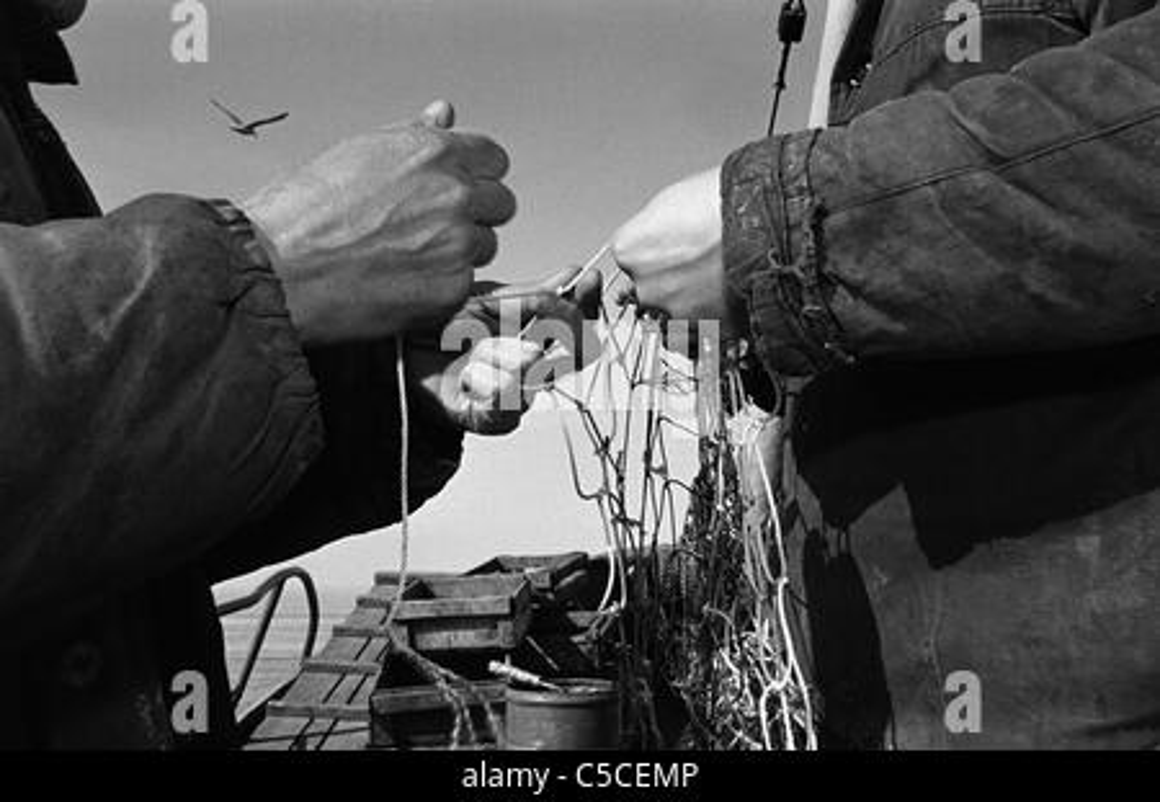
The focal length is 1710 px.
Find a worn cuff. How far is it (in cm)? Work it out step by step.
Location: (274, 349)
Endpoints: (230, 202), (302, 475)
Apparent size = √((302 - 230)² + (475 - 202)²) = 282 px
Actual size ≈ 15.0 cm
Depth = focal length × actual size / apparent size = 1710 × 15.0 / 282 = 91.0 cm
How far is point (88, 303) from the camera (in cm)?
84.9
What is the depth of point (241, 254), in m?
0.908
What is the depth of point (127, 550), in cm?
86.7
